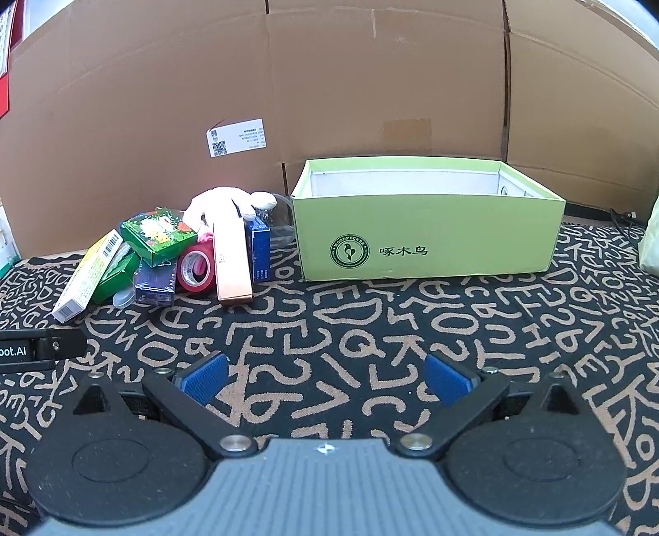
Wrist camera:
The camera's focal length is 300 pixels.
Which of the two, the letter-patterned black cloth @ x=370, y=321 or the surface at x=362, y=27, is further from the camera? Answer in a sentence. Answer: The surface at x=362, y=27 is more distant.
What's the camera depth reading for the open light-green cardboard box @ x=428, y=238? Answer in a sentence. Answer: The open light-green cardboard box @ x=428, y=238 sits about 10.6 in away.
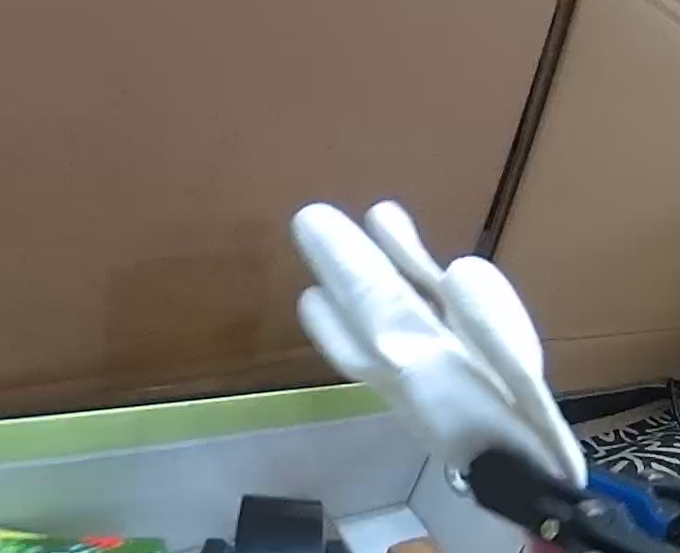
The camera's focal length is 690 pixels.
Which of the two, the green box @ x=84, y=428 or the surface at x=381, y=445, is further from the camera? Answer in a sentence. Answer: The surface at x=381, y=445 is more distant.
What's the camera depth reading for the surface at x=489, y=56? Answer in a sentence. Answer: The surface at x=489, y=56 sits about 11.3 in away.
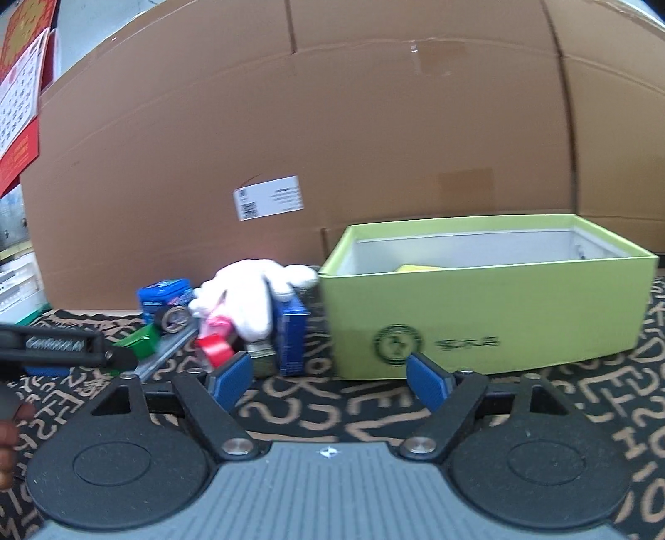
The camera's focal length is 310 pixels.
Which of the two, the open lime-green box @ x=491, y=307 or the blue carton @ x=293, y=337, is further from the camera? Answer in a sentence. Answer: The blue carton is more distant.
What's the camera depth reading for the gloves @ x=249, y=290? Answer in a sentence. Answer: The gloves @ x=249, y=290 sits about 10.6 in away.
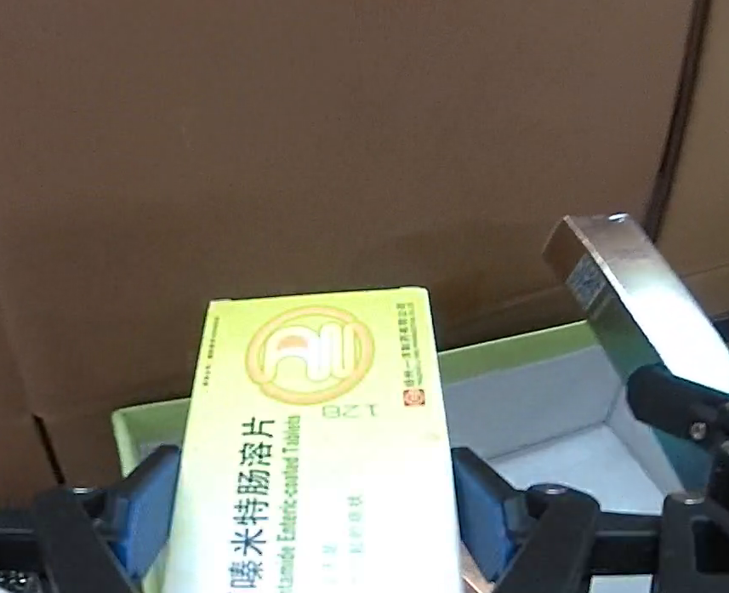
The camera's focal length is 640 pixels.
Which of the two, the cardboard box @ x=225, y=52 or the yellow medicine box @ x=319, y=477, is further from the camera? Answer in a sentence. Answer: The cardboard box is more distant.
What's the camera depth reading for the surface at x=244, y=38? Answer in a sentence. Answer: The surface at x=244, y=38 sits about 7.5 in away.
